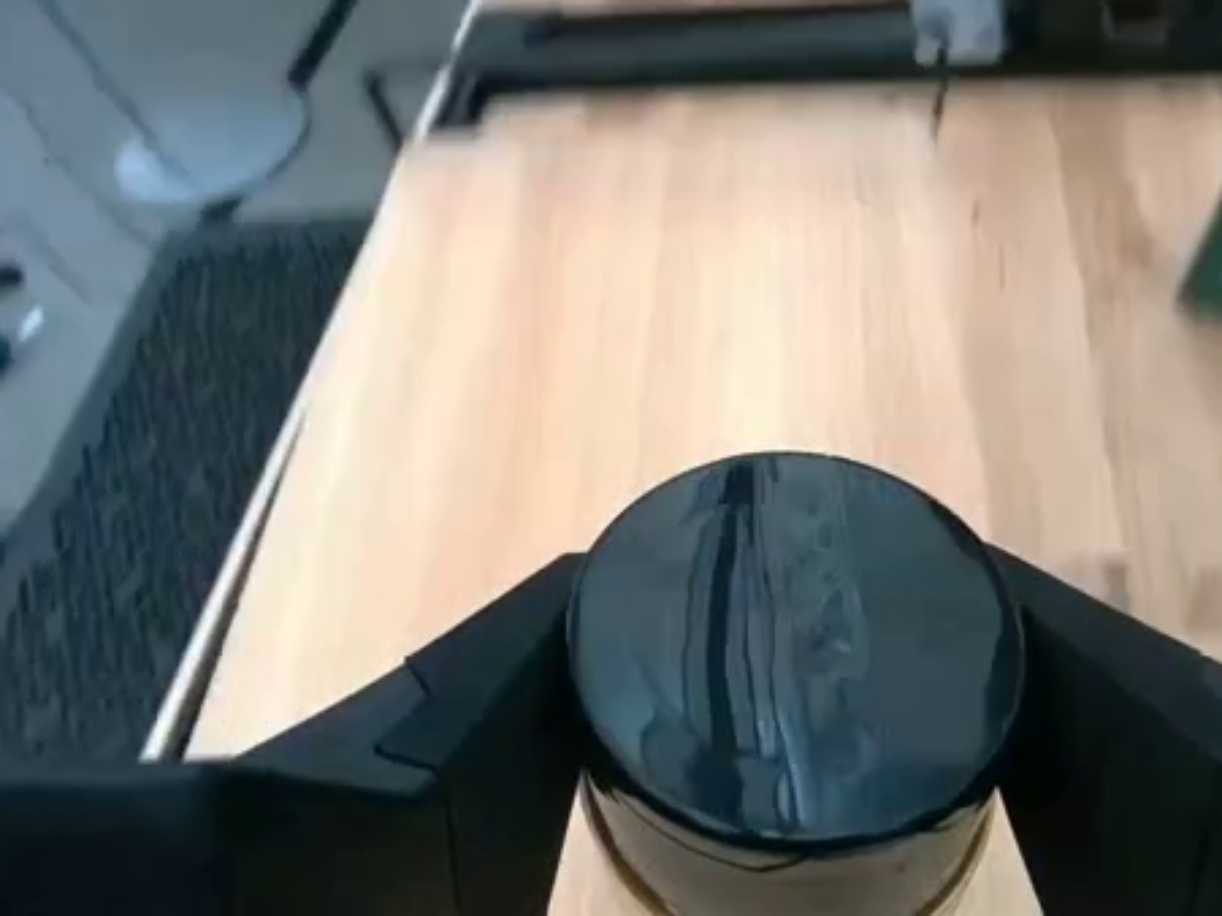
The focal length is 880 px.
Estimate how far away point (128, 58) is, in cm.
204.9
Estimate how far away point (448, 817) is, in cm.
5.8
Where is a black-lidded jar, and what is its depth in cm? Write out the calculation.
Position in the image: (797, 640)
Endpoints: (575, 684), (1020, 684)
Apparent size = 1020 − 575 = 445 px
Real size ≈ 4.2 cm
Depth = focal length × real size / apparent size = 880 × 4.2 / 445 = 8.3 cm
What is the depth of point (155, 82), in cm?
197.7
